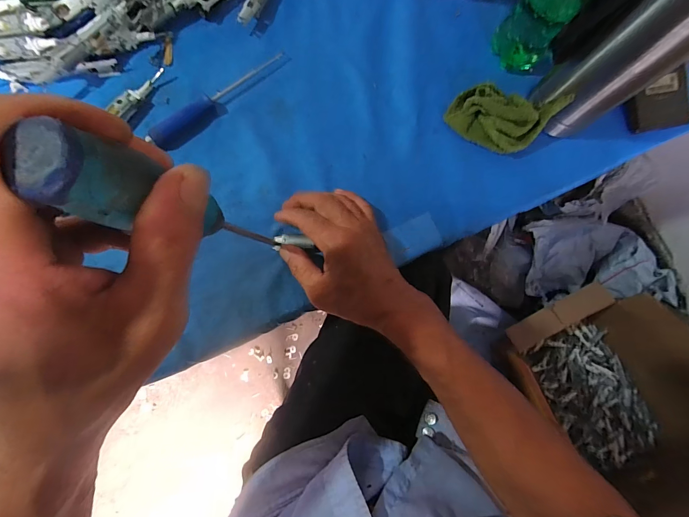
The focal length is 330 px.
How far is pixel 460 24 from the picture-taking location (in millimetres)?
423

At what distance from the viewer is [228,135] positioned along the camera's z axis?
1.198ft

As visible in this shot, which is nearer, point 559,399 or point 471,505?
point 471,505

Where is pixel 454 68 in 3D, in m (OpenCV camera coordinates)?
(0.135, -0.236, 0.410)

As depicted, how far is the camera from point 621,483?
33.76 inches

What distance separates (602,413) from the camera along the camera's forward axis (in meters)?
0.866

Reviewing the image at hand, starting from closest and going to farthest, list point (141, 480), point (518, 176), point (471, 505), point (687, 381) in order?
point (471, 505), point (518, 176), point (687, 381), point (141, 480)

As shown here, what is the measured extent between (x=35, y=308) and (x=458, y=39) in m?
0.496

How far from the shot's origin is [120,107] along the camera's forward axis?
340mm

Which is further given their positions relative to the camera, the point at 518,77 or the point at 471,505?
the point at 518,77

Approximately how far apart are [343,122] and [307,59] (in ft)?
0.294

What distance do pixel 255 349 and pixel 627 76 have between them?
912mm

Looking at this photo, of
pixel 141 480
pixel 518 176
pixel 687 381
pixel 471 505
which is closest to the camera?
pixel 471 505

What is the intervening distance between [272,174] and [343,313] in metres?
0.173

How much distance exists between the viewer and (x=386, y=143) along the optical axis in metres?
0.380

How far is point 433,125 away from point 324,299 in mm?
247

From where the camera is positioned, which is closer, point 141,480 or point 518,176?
point 518,176

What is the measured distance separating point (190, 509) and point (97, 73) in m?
1.032

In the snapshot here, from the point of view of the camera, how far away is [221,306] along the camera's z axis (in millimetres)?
337

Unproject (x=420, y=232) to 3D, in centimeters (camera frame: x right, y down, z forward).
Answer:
(8.5, -2.9, 37.0)

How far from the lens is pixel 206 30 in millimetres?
382

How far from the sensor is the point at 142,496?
86.8 cm

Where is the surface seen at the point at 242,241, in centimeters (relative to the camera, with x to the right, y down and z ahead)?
(-10.8, -1.8, 34.7)
